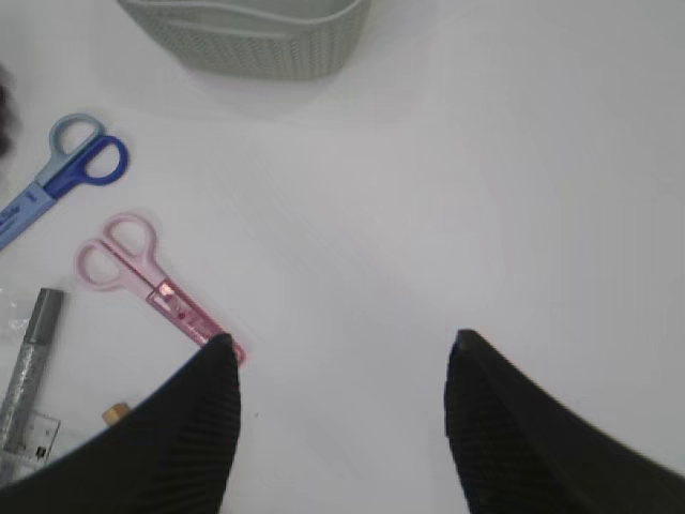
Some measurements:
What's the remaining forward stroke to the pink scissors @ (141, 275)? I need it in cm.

Around 19.1cm to go.

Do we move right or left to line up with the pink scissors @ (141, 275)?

Left.

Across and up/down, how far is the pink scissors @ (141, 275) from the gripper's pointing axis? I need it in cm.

Shift 12.0cm left and 8.4cm down.

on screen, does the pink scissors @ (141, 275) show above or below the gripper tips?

The pink scissors @ (141, 275) appears above the gripper tips in the picture.

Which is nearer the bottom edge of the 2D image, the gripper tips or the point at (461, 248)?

The gripper tips are closer to the bottom edge than the point at (461, 248).

